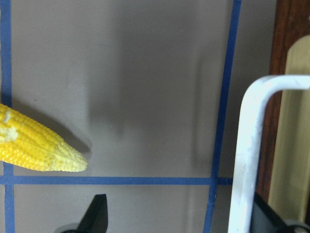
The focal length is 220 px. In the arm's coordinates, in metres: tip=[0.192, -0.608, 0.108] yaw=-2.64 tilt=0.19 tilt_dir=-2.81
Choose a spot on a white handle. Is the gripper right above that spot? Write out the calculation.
White handle: pixel (244, 146)
Where the gripper would land: (150, 152)
Gap right in the picture ≈ 0.039 m
Gap up in the picture ≈ 0.041 m
Picture right, in the arm's axes = (cos(yaw), sin(yaw)) = (cos(-2.64), sin(-2.64)) = (-0.877, -0.481)
Picture up, in the arm's axes = (-sin(yaw), cos(yaw)) = (0.481, -0.877)
Move = gap right · picture right + gap up · picture up = 0.039 · (-0.877, -0.481) + 0.041 · (0.481, -0.877) = (-0.014, -0.055) m
Goal = tip + move = (0.192, -0.608) + (-0.014, -0.055) = (0.178, -0.663) m
Distance to move = √((-0.014)² + (-0.055)²) = 0.057 m
Lined up (within 0.02 m)? 0.057 ≥ 0.02, so no
